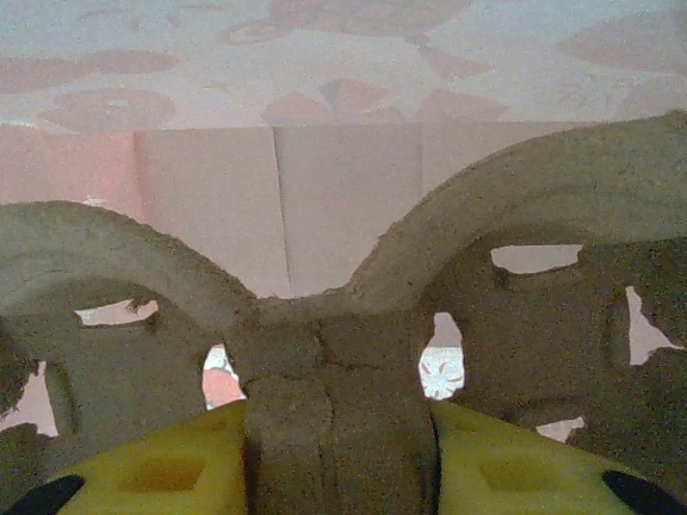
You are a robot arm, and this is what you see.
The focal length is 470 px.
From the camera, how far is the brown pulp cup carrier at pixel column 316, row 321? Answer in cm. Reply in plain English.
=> In this image, the depth of the brown pulp cup carrier at pixel column 316, row 321 is roughly 7 centimetres.
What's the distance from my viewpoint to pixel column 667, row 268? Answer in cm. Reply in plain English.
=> The range from the camera to pixel column 667, row 268 is 9 centimetres.
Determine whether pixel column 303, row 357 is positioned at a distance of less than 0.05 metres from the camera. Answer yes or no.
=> No.
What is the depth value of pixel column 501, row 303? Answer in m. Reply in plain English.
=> From the viewpoint of this photo, pixel column 501, row 303 is 0.10 metres away.
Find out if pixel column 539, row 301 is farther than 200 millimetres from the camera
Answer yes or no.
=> No.
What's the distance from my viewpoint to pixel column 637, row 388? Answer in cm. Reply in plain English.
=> From the lens, pixel column 637, row 388 is about 10 centimetres away.
